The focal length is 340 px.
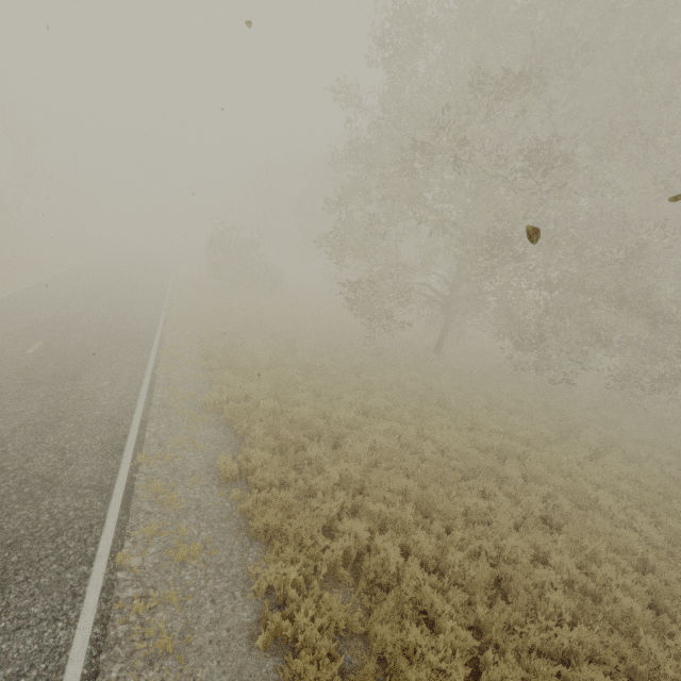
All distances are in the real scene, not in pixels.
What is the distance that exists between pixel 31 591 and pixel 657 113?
2181cm

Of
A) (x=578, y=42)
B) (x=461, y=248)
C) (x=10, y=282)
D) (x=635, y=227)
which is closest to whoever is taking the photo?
(x=578, y=42)

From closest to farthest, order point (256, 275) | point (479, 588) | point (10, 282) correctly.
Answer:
point (479, 588)
point (10, 282)
point (256, 275)

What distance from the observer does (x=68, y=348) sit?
12.2 m

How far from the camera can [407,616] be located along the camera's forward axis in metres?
5.58

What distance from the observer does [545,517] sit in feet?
28.1

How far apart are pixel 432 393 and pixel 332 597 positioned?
386 inches

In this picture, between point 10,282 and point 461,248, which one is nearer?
point 461,248

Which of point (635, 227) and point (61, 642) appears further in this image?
point (635, 227)

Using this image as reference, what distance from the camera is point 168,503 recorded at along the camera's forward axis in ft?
22.1

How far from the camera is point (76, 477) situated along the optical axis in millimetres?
6750

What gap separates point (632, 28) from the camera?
1205 centimetres

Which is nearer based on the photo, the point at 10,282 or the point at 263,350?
the point at 263,350

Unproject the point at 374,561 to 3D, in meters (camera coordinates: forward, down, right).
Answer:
(5.75, 3.73, 0.57)

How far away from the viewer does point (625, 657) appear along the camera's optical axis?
539 cm

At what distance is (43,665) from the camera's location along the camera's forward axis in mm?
4004

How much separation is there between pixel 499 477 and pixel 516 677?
16.8ft

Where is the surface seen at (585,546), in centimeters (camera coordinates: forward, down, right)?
(731, 442, 527)

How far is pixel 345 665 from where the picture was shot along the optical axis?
15.4ft

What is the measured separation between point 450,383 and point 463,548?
963 cm
